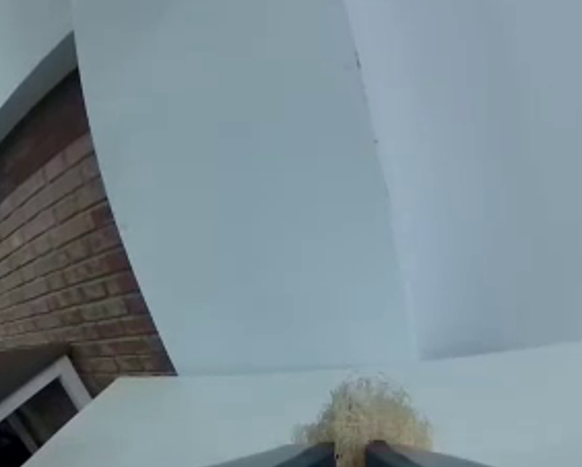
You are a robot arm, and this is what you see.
**Question:** Seen from the camera, which is farther off, the spot at pixel column 446, row 265 or the spot at pixel column 238, row 94?
**Answer:** The spot at pixel column 446, row 265

**Question:** Seen from the camera, which is farther off, the spot at pixel column 164, row 333 or the spot at pixel column 483, row 143?
**Answer:** The spot at pixel column 164, row 333

**Question:** Seen from the camera, which is farther off, the spot at pixel column 271, row 352 or the spot at pixel column 347, row 156?
**Answer:** The spot at pixel column 271, row 352

**Question:** Does the spot at pixel column 263, row 271 fall at a range of less than 20 cm from the camera?
**Answer:** No

